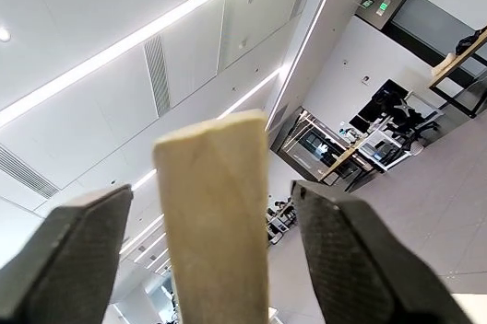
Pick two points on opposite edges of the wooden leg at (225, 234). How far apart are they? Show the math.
Physical span ≈ 3.0 cm
Opposite edges: (167, 235), (265, 234)
Span in pixels = √((265 − 167)² + (235 − 234)²) = 98 px
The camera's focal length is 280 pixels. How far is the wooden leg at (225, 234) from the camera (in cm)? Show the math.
Depth = focal length × physical span / span in pixels = 280 × 3.0 / 98 = 8.6 cm
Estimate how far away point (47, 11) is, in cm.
156.7
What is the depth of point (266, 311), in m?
0.089
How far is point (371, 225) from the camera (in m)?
0.067
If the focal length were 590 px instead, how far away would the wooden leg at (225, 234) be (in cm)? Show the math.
Depth = focal length × physical span / span in pixels = 590 × 3.0 / 98 = 18.1 cm
